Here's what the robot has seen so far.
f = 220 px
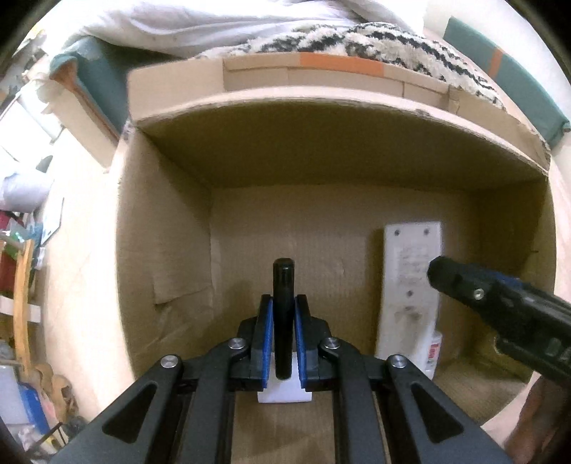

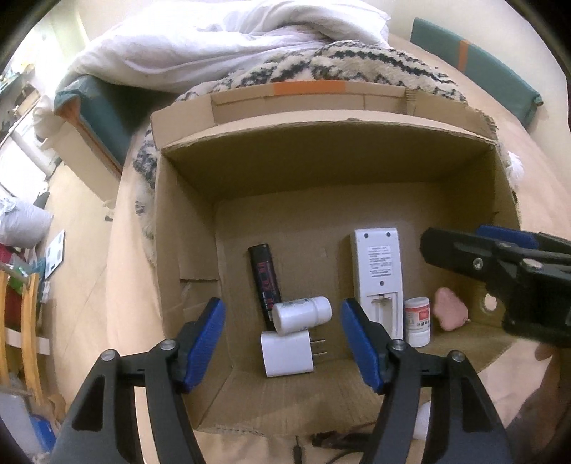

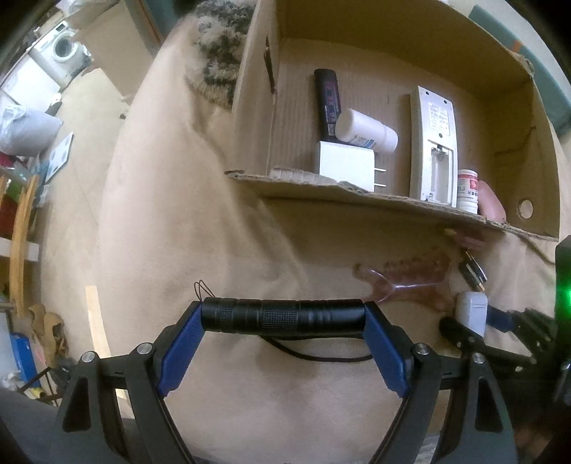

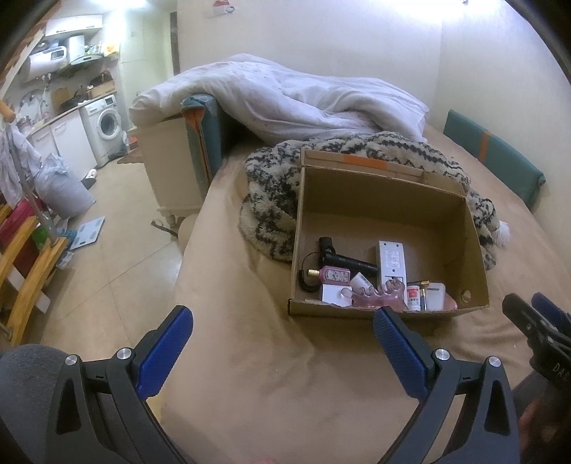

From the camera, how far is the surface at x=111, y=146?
Roughly 189.2 centimeters.

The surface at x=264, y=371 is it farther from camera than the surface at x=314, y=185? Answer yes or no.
No.

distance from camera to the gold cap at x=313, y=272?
Roughly 30.3 centimeters.

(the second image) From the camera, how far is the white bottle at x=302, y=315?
Roughly 17.4 centimeters.

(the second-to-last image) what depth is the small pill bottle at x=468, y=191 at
Roughly 14.4 centimeters.

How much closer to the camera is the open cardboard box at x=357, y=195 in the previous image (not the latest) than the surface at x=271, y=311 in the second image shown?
11.2 centimeters.

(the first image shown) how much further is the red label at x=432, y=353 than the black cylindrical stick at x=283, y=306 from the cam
Roughly 2.8 centimeters.

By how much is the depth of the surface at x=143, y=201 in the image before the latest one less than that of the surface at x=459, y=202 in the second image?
2.7 centimeters.

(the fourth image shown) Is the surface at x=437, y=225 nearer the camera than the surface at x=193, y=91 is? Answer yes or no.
Yes.

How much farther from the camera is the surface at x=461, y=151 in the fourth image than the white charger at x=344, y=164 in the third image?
78.9 centimeters.

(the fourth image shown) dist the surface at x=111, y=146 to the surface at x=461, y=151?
Roughly 340.3 centimeters.

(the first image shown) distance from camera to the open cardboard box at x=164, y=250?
Roughly 10.2 centimeters.

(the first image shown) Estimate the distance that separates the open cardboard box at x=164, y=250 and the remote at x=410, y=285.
Roughly 16.5 centimeters.

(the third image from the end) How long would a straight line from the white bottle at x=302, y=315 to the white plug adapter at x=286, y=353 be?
Roughly 3.7 centimeters.

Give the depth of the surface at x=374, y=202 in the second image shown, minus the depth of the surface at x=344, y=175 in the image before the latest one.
7.2 centimeters.

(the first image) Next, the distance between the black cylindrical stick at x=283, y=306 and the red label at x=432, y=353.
Roughly 14.2 centimeters.

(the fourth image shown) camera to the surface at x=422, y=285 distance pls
Roughly 29.2 centimeters.

